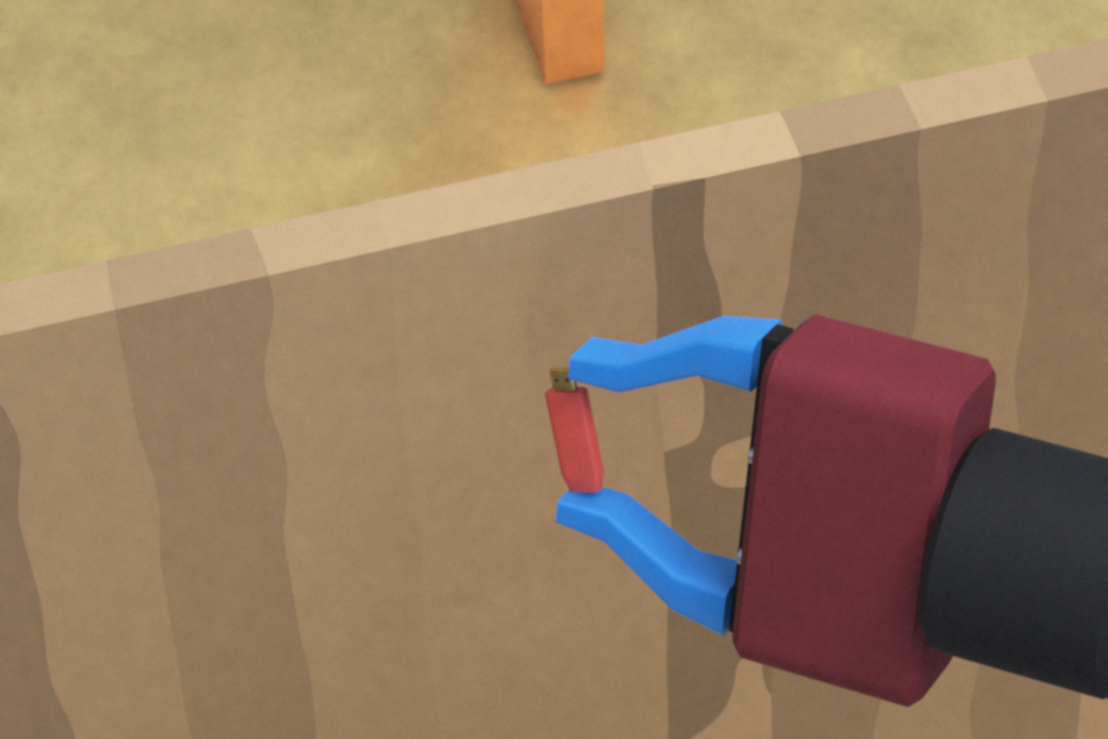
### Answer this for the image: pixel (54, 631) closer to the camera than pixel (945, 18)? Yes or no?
Yes.

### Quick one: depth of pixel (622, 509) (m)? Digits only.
1.17

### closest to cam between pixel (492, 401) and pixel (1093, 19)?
pixel (492, 401)

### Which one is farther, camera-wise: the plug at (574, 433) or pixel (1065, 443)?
pixel (1065, 443)

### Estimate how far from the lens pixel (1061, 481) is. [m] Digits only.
1.09

